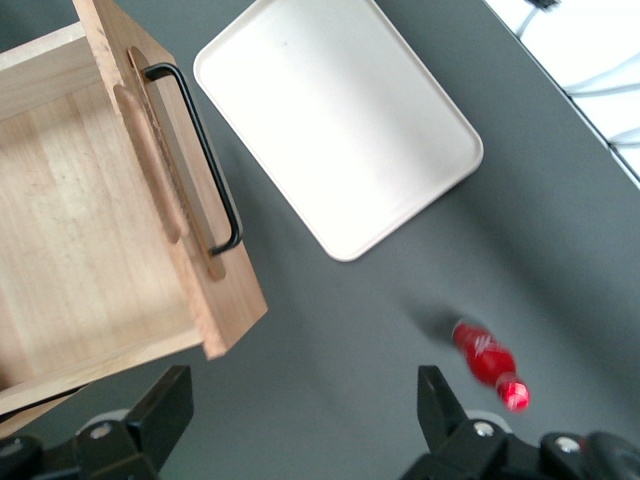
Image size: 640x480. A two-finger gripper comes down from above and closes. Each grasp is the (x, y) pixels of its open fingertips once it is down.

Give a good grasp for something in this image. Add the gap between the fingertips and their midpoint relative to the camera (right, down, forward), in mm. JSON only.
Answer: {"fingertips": [[484, 395], [521, 367]], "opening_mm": 50, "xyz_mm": [194, 154, 417]}

